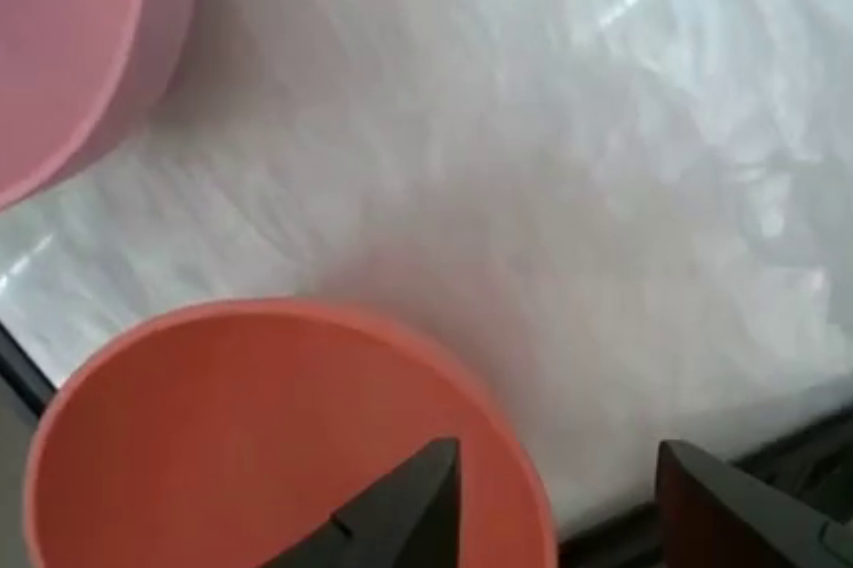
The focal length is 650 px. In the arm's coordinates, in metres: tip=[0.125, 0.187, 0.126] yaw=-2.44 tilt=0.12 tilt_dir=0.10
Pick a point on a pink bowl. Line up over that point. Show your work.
Pink bowl: pixel (9, 81)
Where the gripper would land: (561, 317)
Gap right in the image ≈ -0.169 m
Gap up in the image ≈ 0.073 m
Image right, in the arm's axes = (cos(yaw), sin(yaw)) = (cos(-2.44), sin(-2.44)) = (-0.764, -0.645)
Image up, in the arm's axes = (-sin(yaw), cos(yaw)) = (0.645, -0.764)
Move = gap right × image right + gap up × image up = -0.169 × (-0.764, -0.645) + 0.073 × (0.645, -0.764) = (0.176, 0.053) m
New position = tip + move = (0.125, 0.187) + (0.176, 0.053) = (0.301, 0.240) m
Distance to move = √(0.176² + 0.053²) = 0.184 m
Lined up before moving (within 0.02 m)? 0.184 ≥ 0.02, so no
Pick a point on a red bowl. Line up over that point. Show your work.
Red bowl: pixel (235, 416)
Where the gripper would land: (561, 317)
Gap right in the image ≈ -0.105 m
Gap up in the image ≈ -0.032 m
Image right, in the arm's axes = (cos(yaw), sin(yaw)) = (cos(-2.44), sin(-2.44)) = (-0.764, -0.645)
Image up, in the arm's axes = (-sin(yaw), cos(yaw)) = (0.645, -0.764)
Move = gap right × image right + gap up × image up = -0.105 × (-0.764, -0.645) + (-0.032) × (0.645, -0.764) = (0.060, 0.092) m
New position = tip + move = (0.125, 0.187) + (0.060, 0.092) = (0.185, 0.279) m
Distance to move = √(0.060² + 0.092²) = 0.110 m
Lined up before moving (within 0.02 m)? 0.110 ≥ 0.02, so no
